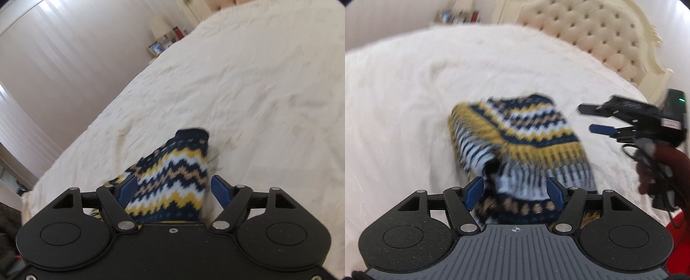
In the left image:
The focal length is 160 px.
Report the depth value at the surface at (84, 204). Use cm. Roughly 8.2 cm.
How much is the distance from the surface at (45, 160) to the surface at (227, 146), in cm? approx 176.4 cm
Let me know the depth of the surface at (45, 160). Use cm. It's about 126.3 cm away.
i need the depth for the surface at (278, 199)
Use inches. Estimated at 3.1 in.
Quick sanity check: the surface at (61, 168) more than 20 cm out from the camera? Yep
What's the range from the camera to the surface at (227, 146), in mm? Close to 224 mm.
